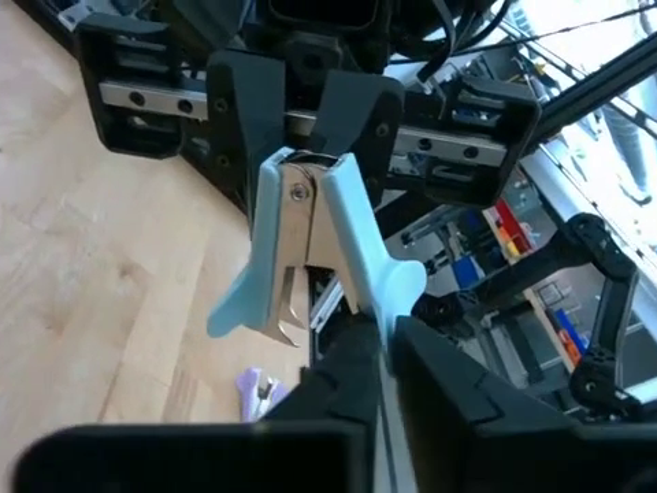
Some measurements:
<question>Along the viewing direction, how far away is the point at 167,199?</question>
<answer>49.3 cm, roughly.</answer>
<question>Who's closer to the camera, the point at 456,136 or the point at 477,384?</question>
<answer>The point at 477,384 is closest.</answer>
<question>The point at 230,151 vs the point at 119,236: is the first one nearer the camera? True or false?</question>
<answer>true</answer>
<question>How long would a straight line from the point at 456,136 to the point at 119,236 be?</question>
<answer>My estimate is 32.8 cm.</answer>
<question>Has the point at 345,82 got more than 26 cm of space between it and the camera? True or false?</question>
<answer>false</answer>
<question>What's the camera depth reading for the point at 259,28?</question>
<answer>Roughly 17.9 cm.</answer>
